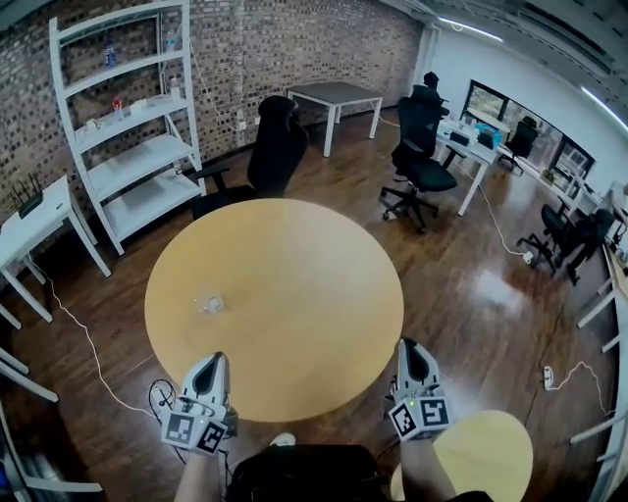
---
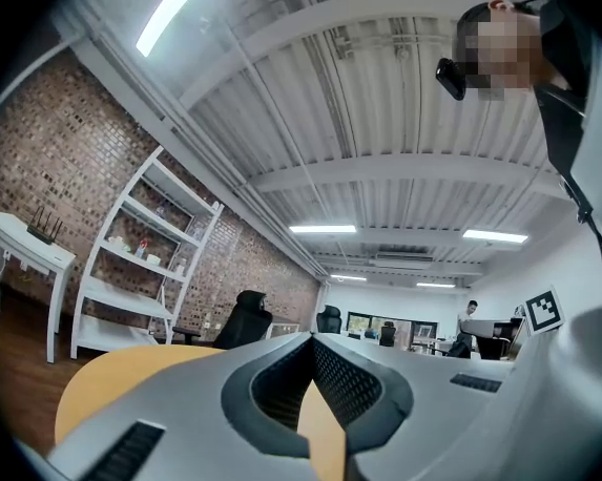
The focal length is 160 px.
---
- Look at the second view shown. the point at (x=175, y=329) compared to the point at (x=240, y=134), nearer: The point at (x=175, y=329).
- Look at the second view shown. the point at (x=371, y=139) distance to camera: 1.6 m.
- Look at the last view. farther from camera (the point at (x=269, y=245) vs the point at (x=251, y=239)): The point at (x=269, y=245).
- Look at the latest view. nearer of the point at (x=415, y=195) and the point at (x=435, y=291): The point at (x=415, y=195).
